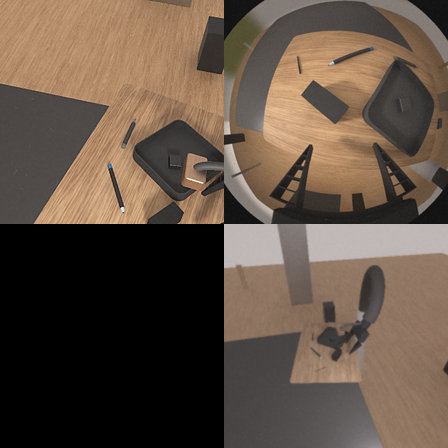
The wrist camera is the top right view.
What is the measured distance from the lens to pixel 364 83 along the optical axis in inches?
5.66

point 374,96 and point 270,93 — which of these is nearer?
point 374,96

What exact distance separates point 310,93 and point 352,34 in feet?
0.696

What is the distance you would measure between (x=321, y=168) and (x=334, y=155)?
948mm

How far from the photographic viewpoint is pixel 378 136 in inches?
5.31

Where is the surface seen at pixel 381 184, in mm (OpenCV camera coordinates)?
(680, 1083, 741)

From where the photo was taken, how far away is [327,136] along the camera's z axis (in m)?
0.143

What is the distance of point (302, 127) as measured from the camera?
148 millimetres

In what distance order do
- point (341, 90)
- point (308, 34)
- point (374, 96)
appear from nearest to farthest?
point (374, 96), point (341, 90), point (308, 34)

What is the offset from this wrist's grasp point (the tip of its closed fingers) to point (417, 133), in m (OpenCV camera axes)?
(0.180, -0.001, 0.010)

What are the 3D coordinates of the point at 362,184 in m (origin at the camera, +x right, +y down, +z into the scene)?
(0.356, 0.982, 0.776)

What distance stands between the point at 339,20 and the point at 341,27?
72 millimetres

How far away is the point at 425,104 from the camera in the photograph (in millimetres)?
122

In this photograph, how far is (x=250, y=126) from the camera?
167 millimetres

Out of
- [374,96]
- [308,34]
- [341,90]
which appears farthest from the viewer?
[308,34]

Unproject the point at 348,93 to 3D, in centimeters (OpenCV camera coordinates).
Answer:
(2.3, -3.3, 14.5)

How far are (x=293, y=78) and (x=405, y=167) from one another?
158.4 cm

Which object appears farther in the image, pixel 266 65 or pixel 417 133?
pixel 266 65

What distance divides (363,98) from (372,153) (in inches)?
4.20

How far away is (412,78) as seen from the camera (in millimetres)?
122

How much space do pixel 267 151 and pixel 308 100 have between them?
5.024 feet

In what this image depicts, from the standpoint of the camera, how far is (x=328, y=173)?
830 millimetres

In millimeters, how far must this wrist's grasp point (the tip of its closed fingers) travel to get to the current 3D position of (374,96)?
88

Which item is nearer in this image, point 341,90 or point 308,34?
point 341,90

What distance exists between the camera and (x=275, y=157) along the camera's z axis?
90.8cm

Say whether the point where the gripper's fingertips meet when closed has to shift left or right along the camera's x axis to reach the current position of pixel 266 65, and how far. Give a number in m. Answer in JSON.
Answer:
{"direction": "left", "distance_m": 0.248}
